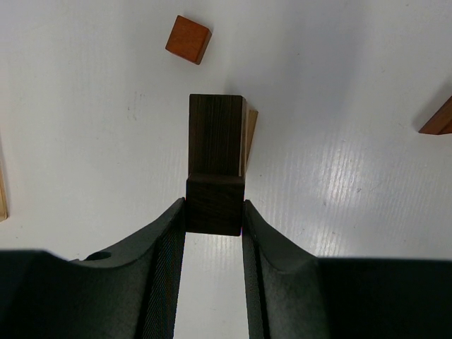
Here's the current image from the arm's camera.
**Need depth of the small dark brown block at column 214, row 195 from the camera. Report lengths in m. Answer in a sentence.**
The camera sees the small dark brown block at column 214, row 195 at a depth of 0.141 m.

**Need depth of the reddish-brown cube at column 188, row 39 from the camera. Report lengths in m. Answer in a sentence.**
The camera sees the reddish-brown cube at column 188, row 39 at a depth of 0.231 m.

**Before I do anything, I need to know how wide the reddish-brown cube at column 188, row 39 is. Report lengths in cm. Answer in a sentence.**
The breadth of the reddish-brown cube at column 188, row 39 is about 3.1 cm.

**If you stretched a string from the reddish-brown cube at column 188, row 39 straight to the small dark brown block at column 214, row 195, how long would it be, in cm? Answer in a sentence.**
The 3D distance between the reddish-brown cube at column 188, row 39 and the small dark brown block at column 214, row 195 comes to 15.5 cm.

